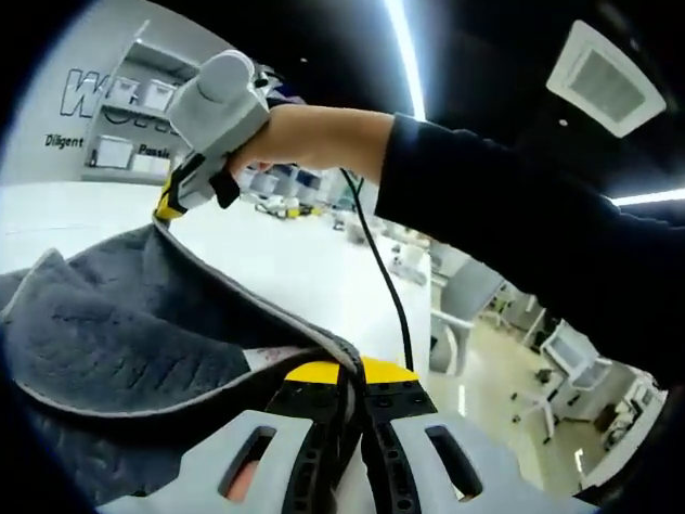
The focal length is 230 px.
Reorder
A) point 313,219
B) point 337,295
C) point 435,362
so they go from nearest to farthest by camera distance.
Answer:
point 337,295, point 435,362, point 313,219

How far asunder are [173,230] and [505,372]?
2.906 meters

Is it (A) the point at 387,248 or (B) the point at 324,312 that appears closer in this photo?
(B) the point at 324,312

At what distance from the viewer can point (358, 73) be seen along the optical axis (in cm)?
254.7

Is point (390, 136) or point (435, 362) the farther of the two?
point (435, 362)

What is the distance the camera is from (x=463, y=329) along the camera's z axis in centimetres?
62.1

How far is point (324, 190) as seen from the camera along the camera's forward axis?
4.840 m

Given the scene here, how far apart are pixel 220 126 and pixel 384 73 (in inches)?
135.19

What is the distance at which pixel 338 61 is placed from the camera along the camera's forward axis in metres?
2.308

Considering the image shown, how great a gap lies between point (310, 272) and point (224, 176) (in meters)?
0.291

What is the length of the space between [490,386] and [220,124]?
95.94 inches

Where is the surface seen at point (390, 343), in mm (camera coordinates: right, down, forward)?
(62, 111, 280)

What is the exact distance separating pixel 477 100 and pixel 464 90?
0.830ft

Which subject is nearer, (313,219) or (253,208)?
(253,208)

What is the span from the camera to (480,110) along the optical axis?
2415 mm

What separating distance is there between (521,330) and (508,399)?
238.6cm

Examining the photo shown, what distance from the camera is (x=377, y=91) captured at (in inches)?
116.95

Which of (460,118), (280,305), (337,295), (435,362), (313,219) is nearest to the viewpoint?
(280,305)

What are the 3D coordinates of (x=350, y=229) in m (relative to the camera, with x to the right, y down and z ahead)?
(0.034, -0.118, 0.981)

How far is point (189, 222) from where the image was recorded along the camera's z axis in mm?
467

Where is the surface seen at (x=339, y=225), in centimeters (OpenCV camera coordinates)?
(-1.6, -18.6, 134.1)

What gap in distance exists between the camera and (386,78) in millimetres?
2551

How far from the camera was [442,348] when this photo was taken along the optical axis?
0.799 meters
